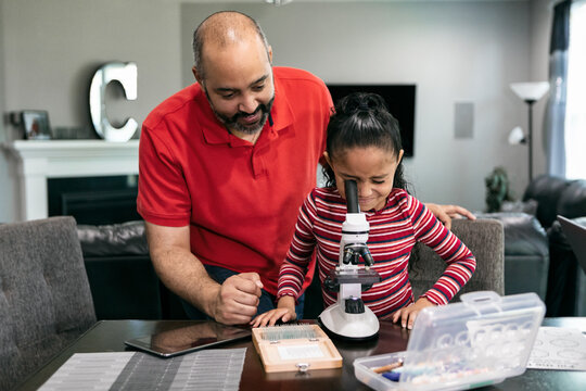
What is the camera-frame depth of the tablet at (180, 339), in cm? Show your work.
Opposite edges: (124, 343), (250, 330)
True size parallel to the image plane ≈ 23.9 cm
Size in pixels = √((250 − 124)² + (343 − 330)²) = 127 px
Focal length ≈ 530 px
Distance = focal length × true size / size in pixels = 530 × 23.9 / 127 = 99.7 cm
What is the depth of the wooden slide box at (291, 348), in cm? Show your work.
Opposite edges: (257, 352), (335, 346)
True size parallel to the image plane ≈ 13.6 cm
Size in pixels = √((335 − 257)² + (352 − 346)²) = 78 px
Distance = focal length × true size / size in pixels = 530 × 13.6 / 78 = 92.4 cm
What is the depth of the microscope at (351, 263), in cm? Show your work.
Opposite edges: (353, 180), (350, 340)
True size parallel to the image plane ≈ 29.5 cm
Size in pixels = √((353 − 350)² + (340 − 180)²) = 160 px
Distance = focal length × true size / size in pixels = 530 × 29.5 / 160 = 97.7 cm
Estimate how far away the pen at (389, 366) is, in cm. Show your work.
Opposite edges: (373, 371), (402, 362)
True size parallel to the image plane ≈ 4.8 cm
Size in pixels = √((402 − 373)² + (371 − 362)²) = 30 px
Distance = focal length × true size / size in pixels = 530 × 4.8 / 30 = 84.8 cm
